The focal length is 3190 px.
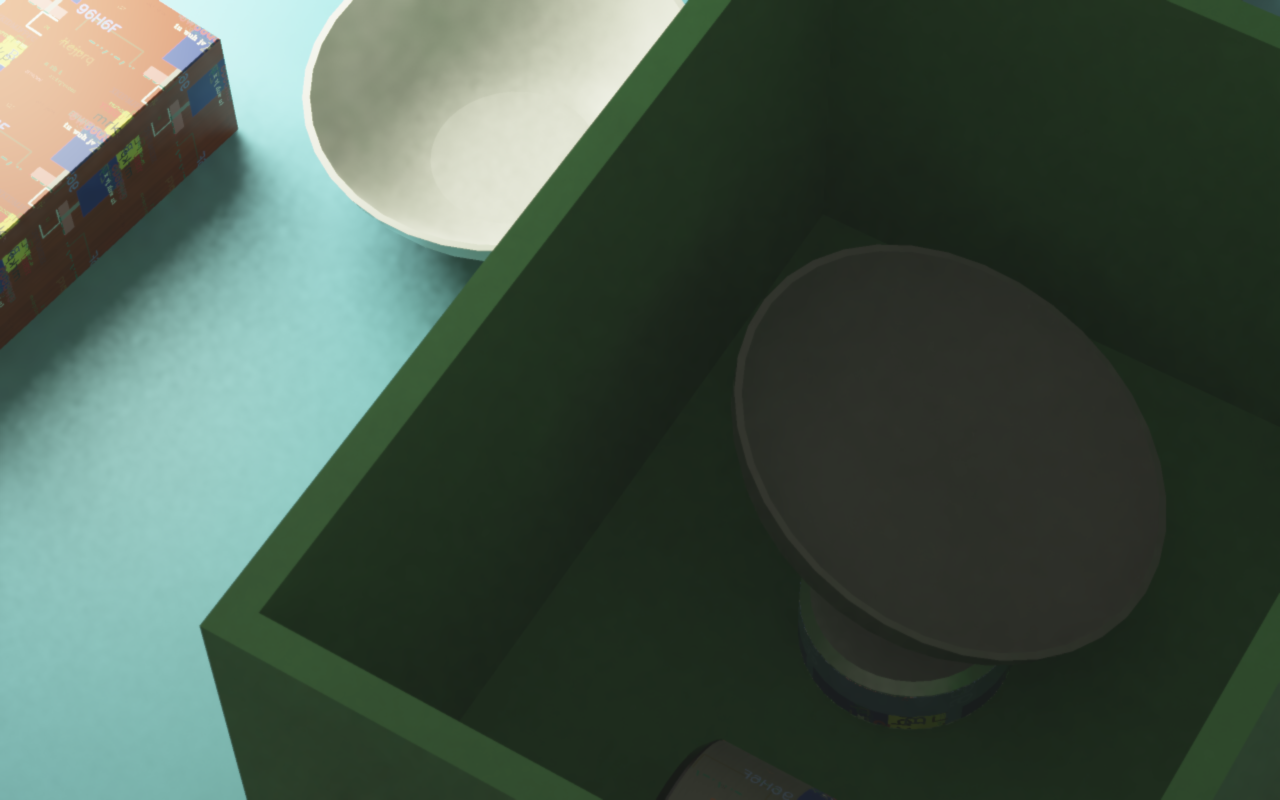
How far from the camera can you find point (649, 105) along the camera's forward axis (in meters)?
1.12

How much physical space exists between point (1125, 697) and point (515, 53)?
1.317 feet

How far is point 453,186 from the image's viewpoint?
1.37 metres

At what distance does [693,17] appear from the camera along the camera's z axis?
1.14 m

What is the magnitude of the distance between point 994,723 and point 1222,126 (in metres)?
0.24

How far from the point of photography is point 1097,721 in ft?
4.02

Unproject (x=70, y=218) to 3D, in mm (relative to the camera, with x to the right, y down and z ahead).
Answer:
(-237, -75, 1325)

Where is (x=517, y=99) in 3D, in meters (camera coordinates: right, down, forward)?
(-0.054, -0.132, 1.399)

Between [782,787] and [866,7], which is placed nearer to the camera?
[782,787]

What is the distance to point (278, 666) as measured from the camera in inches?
39.25

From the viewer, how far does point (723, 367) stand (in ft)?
4.33

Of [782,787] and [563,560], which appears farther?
[563,560]

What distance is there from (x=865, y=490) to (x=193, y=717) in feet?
0.90

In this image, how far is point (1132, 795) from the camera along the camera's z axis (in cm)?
120.6

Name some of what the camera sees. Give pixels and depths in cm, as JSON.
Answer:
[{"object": "bowl", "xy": [464, 104], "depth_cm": 139.8}]

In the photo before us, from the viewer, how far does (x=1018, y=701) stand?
1.23 m

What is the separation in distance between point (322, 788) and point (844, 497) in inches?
10.02

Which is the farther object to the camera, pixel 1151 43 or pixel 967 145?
pixel 967 145
